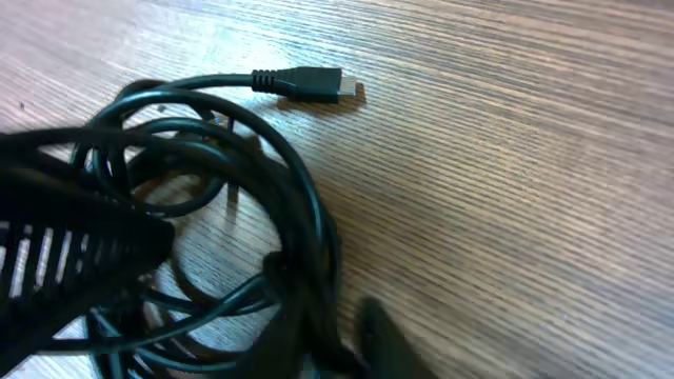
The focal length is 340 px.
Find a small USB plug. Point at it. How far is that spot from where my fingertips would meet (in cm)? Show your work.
Where the fingertips would meet: pixel (333, 313), depth ≈ 9.5 cm
Small USB plug: pixel (314, 84), depth ≈ 14.3 cm
Ahead = object depth - fingertip depth = 14.3 - 9.5 = 4.8 cm
Right of the fingertips ≈ -0.8 cm
Down from the fingertips ≈ -7.8 cm
Straight-line distance = sqrt(ahead^2 + right^2 + down^2) = sqrt(4.8^2 + (-0.8)^2 + (-7.8)^2) = 9.2 cm
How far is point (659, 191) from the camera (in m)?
0.112
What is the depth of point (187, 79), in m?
0.150
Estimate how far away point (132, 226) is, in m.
0.105
